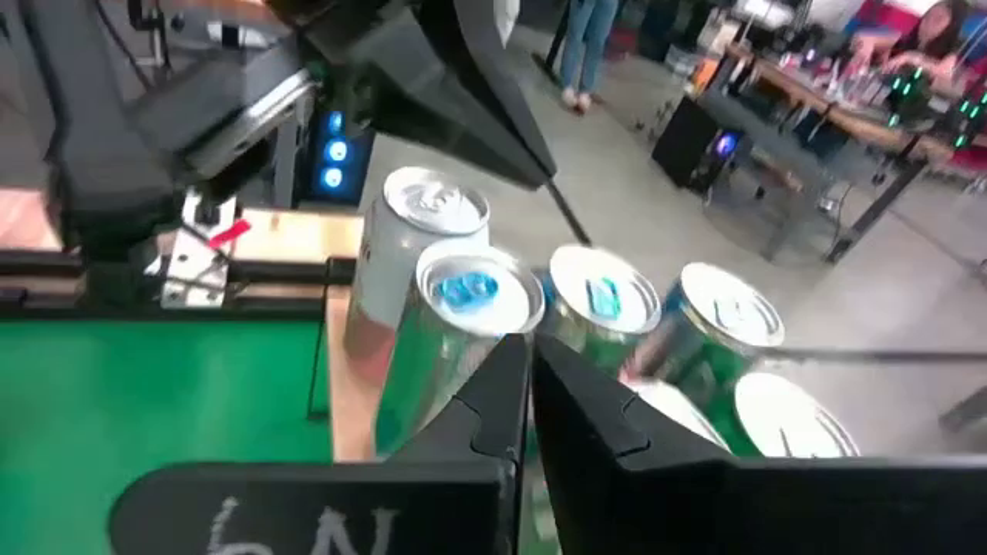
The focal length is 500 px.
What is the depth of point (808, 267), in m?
2.91
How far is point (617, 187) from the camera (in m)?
2.95
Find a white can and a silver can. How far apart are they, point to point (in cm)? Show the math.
White can: at (426, 210), depth ≈ 23.9 cm
Silver can: at (605, 306), depth ≈ 20.7 cm
Difference in the image plane ≈ 8.9 cm
Depth difference = 23.9 - 20.7 = 3.2 cm
Total distance = √(difference in the image plane² + depth difference²) = √(8.9² + 3.2²) = 9.5 cm
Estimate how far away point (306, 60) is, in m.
0.16
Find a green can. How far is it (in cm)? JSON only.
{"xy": [773, 421], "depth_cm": 19.8}
